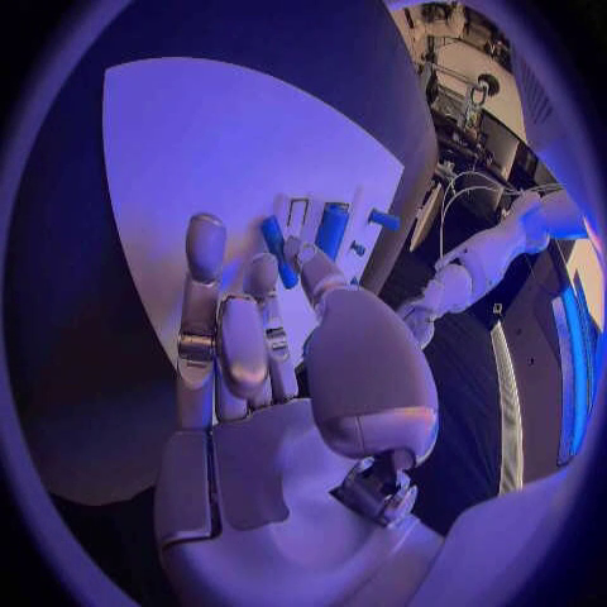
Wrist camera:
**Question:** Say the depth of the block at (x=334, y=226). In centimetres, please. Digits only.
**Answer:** 15

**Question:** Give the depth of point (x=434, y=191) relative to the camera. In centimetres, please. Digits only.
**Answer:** 114

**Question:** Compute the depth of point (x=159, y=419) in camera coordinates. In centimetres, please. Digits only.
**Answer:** 15

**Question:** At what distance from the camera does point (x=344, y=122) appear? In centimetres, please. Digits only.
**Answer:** 12

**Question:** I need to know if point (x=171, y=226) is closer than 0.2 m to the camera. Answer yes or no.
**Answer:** yes

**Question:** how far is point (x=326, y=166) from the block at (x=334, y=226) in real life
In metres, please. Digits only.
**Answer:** 0.05

